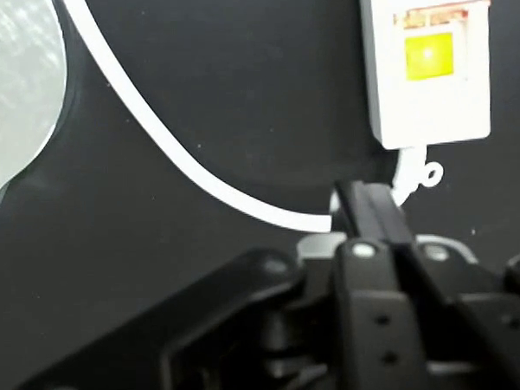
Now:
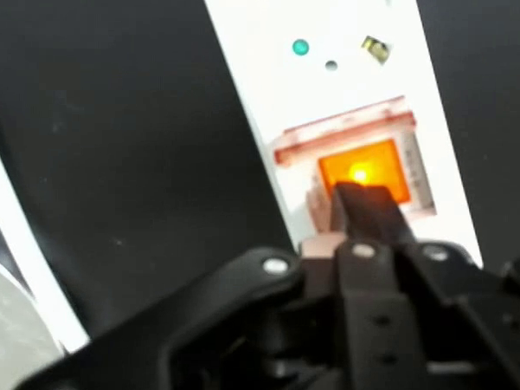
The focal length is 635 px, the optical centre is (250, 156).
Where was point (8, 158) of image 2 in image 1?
out of view
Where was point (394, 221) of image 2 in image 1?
on the gripper
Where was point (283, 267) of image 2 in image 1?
on the gripper
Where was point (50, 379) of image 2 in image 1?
on the gripper
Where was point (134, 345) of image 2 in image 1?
on the gripper
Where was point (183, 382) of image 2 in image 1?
on the gripper
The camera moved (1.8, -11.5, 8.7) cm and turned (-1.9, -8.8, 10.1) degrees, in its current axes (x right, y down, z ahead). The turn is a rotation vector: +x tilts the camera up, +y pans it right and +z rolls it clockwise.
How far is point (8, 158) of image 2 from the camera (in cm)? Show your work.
Match in image 1: out of view, so can't triangulate
Depth ≈ 22.2 cm
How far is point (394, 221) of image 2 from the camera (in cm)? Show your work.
Match in image 1: it moves with the camera, so can't triangulate
Depth ≈ 14.6 cm
